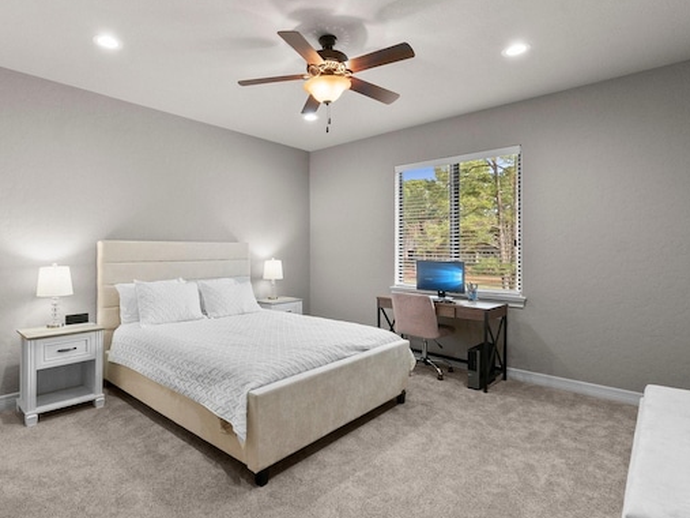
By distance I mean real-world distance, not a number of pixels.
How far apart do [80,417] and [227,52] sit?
2.97 m

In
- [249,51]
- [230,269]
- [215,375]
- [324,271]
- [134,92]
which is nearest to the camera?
[215,375]

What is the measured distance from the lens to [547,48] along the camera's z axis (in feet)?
9.77

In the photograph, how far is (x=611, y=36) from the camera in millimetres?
2831

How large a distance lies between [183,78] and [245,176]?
176 centimetres

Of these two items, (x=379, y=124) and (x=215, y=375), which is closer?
(x=215, y=375)

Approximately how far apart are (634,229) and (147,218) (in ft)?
14.6

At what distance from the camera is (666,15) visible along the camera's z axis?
8.54 ft

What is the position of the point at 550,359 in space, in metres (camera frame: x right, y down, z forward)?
(1.91, 0.94, 3.96)

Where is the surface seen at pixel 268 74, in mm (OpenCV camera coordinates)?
(-646, -1548, 3299)

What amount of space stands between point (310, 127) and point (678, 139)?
3388mm

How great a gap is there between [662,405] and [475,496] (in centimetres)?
101

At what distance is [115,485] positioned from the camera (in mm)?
2125

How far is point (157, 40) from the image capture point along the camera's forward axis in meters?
2.67

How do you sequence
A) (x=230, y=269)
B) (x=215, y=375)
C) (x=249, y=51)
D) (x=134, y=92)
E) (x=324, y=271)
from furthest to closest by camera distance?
(x=324, y=271)
(x=230, y=269)
(x=134, y=92)
(x=249, y=51)
(x=215, y=375)

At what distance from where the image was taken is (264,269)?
5050 millimetres

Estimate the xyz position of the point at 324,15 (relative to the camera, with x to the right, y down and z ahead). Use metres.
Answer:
(-0.13, -1.51, 2.45)

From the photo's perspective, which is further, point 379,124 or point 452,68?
point 379,124

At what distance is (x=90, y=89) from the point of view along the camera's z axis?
348 centimetres

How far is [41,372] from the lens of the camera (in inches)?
126

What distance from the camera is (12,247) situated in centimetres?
309

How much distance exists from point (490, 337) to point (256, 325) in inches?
92.4

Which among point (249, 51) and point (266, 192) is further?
point (266, 192)
